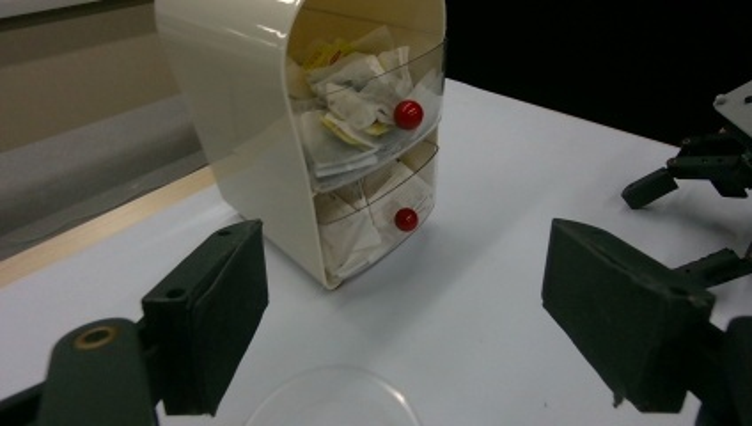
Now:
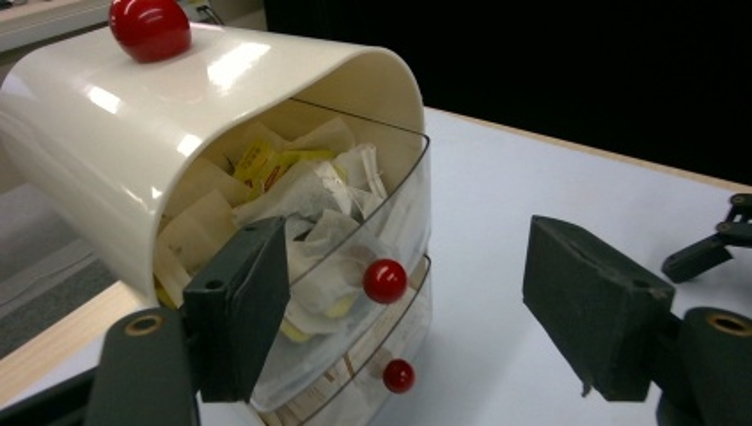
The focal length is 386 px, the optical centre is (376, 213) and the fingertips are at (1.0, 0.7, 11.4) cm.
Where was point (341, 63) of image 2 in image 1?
out of view
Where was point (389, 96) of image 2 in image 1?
[421, 9]
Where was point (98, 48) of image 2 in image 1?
out of view
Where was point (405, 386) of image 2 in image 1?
[410, 225]
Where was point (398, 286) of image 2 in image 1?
[416, 117]
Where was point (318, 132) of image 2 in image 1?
[367, 36]
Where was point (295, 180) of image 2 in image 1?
[350, 61]
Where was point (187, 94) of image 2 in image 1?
out of view
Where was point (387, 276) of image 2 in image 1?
[410, 109]
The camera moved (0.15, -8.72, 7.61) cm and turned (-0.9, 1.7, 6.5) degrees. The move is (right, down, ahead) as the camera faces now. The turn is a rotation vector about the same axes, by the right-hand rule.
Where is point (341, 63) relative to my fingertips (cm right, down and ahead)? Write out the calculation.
Same point in image 1: out of view, so can't triangulate
Depth by eye ≈ 12.0 cm
Right of the camera = (x - centre x) · depth / focal length = (341 - 376) · 12.0 / 386 = -1.1 cm
Down from the camera = (y - centre y) · depth / focal length = (63 - 213) · 12.0 / 386 = -4.7 cm
From the fingertips = (right, down, depth) - fingertips = (-1.1, -4.7, 12.0) - (1.0, 0.7, 11.4) = (-2.1, -5.4, 0.6) cm
If I closed now, would that point be between the fingertips? no
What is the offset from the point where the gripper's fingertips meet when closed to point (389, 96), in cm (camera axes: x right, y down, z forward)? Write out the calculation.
Same point in image 1: (421, 9)
Lens distortion: small
Without the rotation = (421, 9) rotated by (0.9, -1.7, -6.5) degrees = (386, -2)
Shift in y = -2 - 96 = -98 px
Pixels from centre = -2 - 213 = -215 px
Depth = (focal length · move down - pixels from centre · move ahead) / shift = (386 · (-8.72) - (-215) · 7.61) / (-98) = (-3365.92 - (-1636.15)) / (-98) = -1729.77 / (-98) = 17.7 cm
Right of the camera = (x - centre x) · depth / focal length = (389 - 376) · 17.7 / 386 = 0.6 cm
Down from the camera = (y - centre y) · depth / focal length = (96 - 213) · 17.7 / 386 = -5.4 cm
From the fingertips = (right, down, depth) - fingertips = (0.6, -5.4, 17.7) - (1.0, 0.7, 11.4) = (-0.4, -6.1, 6.3) cm
If I closed now, would that point be between the fingertips? no
